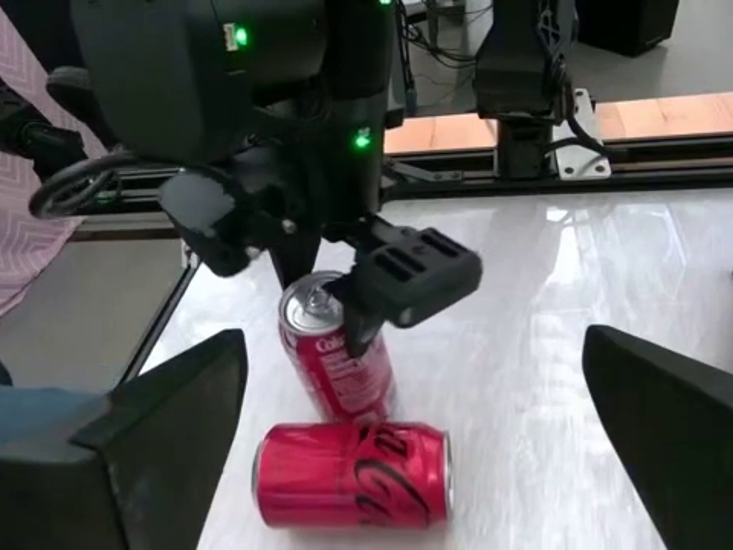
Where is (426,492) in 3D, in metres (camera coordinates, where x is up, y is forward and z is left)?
(-0.125, 0.285, -0.035)

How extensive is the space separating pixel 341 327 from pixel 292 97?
13.6 cm

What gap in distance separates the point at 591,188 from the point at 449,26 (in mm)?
2471

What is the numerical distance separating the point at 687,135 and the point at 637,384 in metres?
0.555

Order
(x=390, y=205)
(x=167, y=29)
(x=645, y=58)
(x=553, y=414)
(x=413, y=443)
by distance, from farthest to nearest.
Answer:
1. (x=645, y=58)
2. (x=390, y=205)
3. (x=553, y=414)
4. (x=413, y=443)
5. (x=167, y=29)

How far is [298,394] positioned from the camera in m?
0.420

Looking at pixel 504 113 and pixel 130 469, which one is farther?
pixel 504 113

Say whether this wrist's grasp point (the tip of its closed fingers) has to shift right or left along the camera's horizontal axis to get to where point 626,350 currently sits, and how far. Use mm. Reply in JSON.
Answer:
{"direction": "right", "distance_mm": 38}

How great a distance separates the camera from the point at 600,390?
10.0cm

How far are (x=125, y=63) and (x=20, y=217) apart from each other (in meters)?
2.376

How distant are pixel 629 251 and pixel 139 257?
78.54 inches

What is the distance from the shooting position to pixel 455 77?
2.233m

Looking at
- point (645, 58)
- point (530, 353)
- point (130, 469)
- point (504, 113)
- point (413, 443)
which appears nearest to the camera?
point (130, 469)

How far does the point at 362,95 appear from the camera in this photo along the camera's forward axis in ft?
0.706

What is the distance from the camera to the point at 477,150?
58.2 cm

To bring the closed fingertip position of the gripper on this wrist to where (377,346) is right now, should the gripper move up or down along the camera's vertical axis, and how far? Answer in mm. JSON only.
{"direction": "down", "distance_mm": 26}

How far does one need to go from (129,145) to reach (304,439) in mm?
212

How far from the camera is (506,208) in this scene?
1.747 feet

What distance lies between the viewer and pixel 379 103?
22.3 cm

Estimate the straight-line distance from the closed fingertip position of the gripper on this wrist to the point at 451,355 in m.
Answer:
0.318

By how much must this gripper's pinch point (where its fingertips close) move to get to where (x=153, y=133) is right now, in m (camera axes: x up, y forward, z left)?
(0.067, 0.060, 0.083)

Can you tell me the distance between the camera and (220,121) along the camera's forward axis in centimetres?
16.2

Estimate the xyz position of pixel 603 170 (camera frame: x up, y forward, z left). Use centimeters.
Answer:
(10.7, 50.9, -24.4)

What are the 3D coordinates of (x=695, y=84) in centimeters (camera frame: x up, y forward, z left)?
(78.9, 204.6, -136.6)

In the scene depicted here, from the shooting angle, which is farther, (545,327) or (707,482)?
(545,327)

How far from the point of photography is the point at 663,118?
0.585 metres
